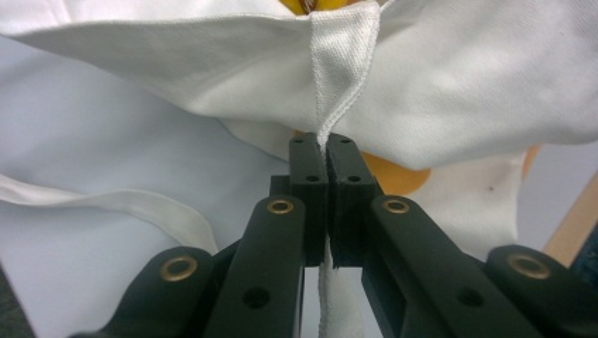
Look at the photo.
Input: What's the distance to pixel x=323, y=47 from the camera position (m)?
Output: around 0.092 metres
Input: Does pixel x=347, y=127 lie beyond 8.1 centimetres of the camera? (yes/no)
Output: yes
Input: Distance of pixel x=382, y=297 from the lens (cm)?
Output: around 6.9 centimetres
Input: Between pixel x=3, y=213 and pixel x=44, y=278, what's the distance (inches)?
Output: around 2.0 inches
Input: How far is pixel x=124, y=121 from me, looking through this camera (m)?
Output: around 0.224 metres
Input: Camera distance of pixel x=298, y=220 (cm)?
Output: around 6.9 centimetres
